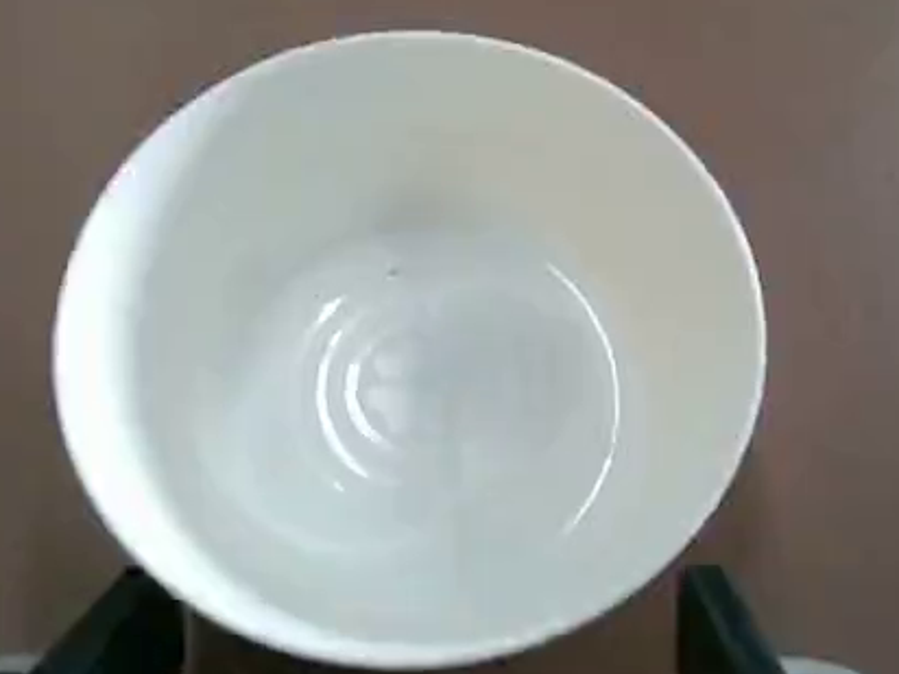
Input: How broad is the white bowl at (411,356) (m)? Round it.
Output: Approximately 0.11 m
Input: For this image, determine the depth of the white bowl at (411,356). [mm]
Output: Approximately 183 mm
